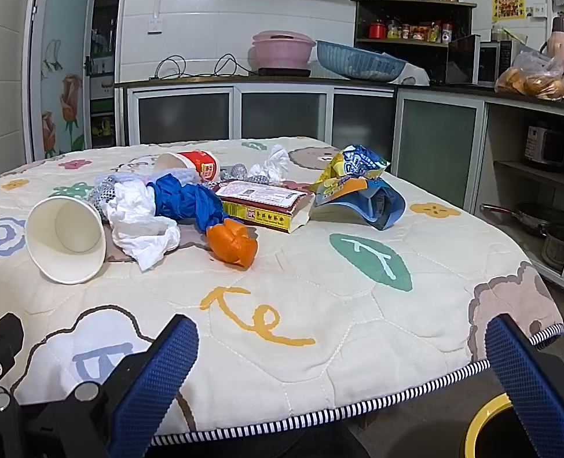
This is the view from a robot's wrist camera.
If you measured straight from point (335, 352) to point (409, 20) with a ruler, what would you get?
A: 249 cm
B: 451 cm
A
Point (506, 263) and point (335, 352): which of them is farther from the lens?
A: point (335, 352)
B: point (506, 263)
B
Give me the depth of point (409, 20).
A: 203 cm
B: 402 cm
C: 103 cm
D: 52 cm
A
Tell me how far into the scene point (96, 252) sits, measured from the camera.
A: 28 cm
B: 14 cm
A
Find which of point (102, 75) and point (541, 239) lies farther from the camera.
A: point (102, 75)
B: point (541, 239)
A
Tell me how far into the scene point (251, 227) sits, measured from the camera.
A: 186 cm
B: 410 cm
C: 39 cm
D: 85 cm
C
